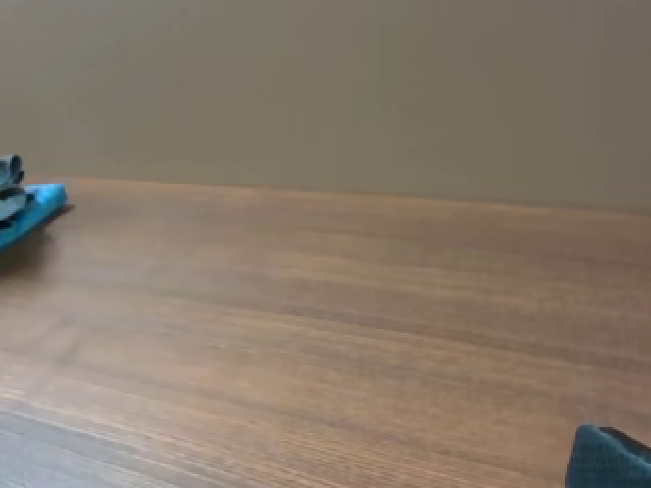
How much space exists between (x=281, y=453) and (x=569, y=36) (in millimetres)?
395

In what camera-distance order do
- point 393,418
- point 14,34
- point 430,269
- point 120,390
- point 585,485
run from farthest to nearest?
point 14,34, point 430,269, point 120,390, point 393,418, point 585,485

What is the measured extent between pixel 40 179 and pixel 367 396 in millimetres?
605

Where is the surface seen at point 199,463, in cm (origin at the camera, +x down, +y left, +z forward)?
(12.1, 7.0, 35.0)

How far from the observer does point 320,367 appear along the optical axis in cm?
41.8

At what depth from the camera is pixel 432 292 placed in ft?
1.586

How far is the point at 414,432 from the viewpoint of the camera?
361 mm

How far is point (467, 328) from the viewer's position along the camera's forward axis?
0.442 m

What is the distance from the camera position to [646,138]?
0.538 meters

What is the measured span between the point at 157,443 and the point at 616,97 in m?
0.440

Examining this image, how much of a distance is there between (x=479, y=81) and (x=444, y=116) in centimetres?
4.5

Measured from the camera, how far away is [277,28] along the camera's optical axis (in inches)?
23.86

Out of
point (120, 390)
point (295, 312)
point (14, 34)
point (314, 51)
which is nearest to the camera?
point (120, 390)

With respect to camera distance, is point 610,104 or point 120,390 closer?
point 120,390

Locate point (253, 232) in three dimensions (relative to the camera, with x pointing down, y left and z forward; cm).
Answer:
(-1.1, 6.9, 60.5)

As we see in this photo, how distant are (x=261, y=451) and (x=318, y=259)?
0.218 m

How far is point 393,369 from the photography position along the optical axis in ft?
1.346

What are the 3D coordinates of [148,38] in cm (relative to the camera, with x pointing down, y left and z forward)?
(-22.2, 19.2, 66.5)

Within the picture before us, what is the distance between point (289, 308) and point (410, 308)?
0.294ft

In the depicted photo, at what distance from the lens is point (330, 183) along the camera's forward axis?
672 millimetres

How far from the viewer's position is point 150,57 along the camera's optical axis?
67.6 cm

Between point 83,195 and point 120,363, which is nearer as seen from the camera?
point 120,363

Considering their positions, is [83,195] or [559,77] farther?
[83,195]
